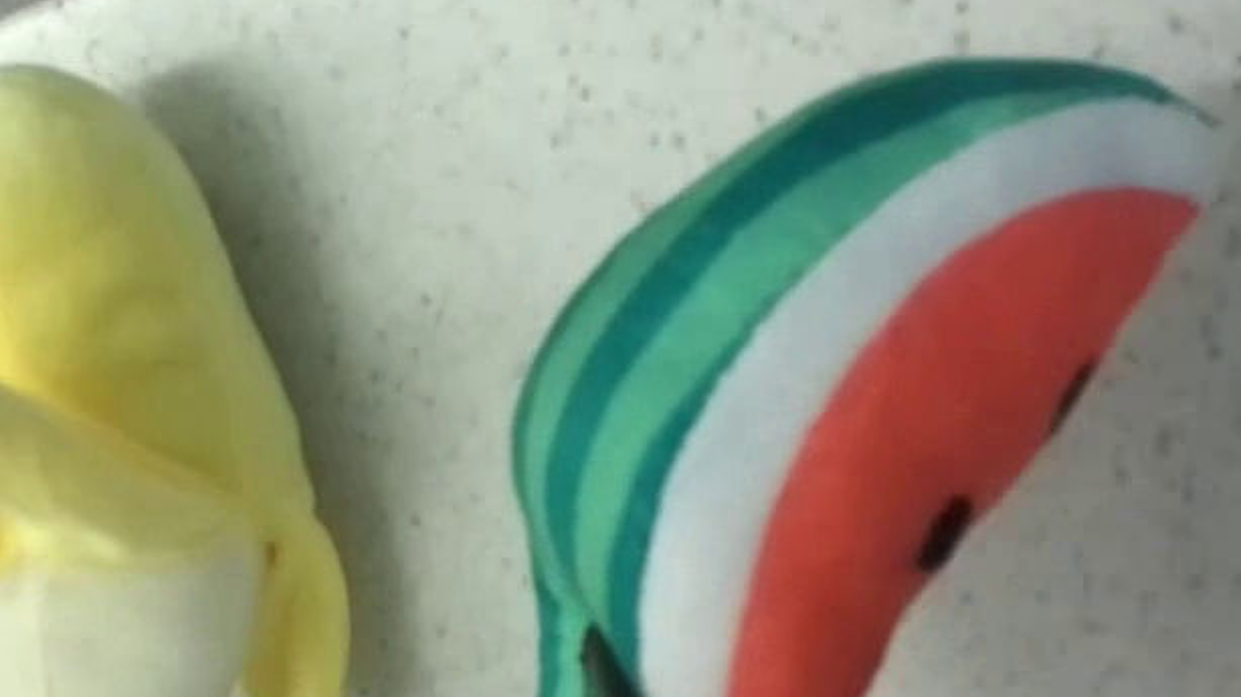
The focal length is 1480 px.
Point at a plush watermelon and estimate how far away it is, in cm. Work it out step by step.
Pixel: (821, 350)
Edges: (627, 678), (1001, 62)
Size in pixels = sqrt((1001 - 627)^2 + (678 - 62)^2) = 721 px
Real size ≈ 6.3 cm
Depth = focal length * real size / size in pixels = 1480 * 6.3 / 721 = 12.9 cm
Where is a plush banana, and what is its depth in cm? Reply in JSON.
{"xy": [67, 457], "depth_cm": 21.3}
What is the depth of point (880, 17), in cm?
19.5
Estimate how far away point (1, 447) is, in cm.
20.6
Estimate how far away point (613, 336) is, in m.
0.138
